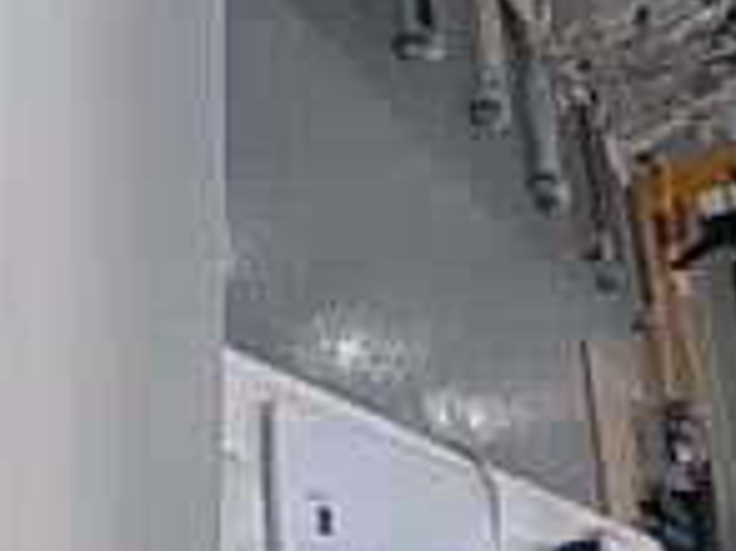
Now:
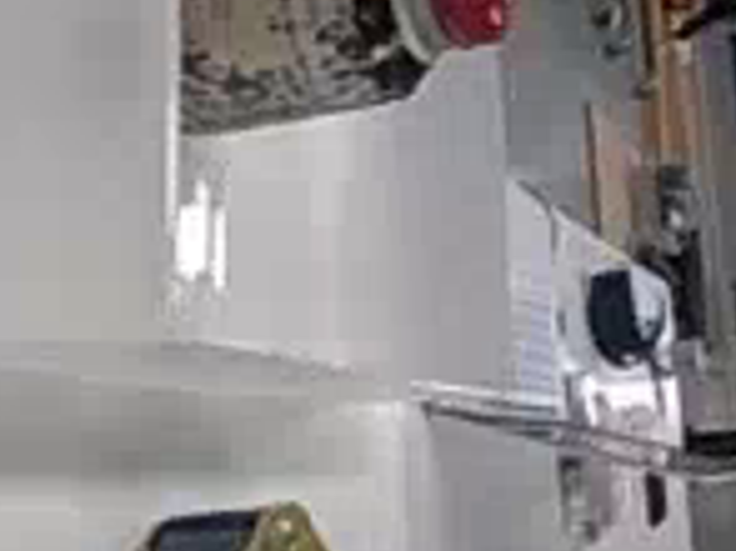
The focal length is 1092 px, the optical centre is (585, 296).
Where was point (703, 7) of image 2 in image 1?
[698, 238]
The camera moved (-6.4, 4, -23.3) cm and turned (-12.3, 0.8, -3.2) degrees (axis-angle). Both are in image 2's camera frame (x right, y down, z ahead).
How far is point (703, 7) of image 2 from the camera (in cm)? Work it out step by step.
In image 1: (698, 238)
Lens distortion: small
With the camera's turn undone = (698, 238) rotated by (12.3, -0.8, 3.2) degrees = (696, 3)
Disparity in x = 696 - 703 = -7 px, too small to triangulate
Estimated depth: about 664.3 cm
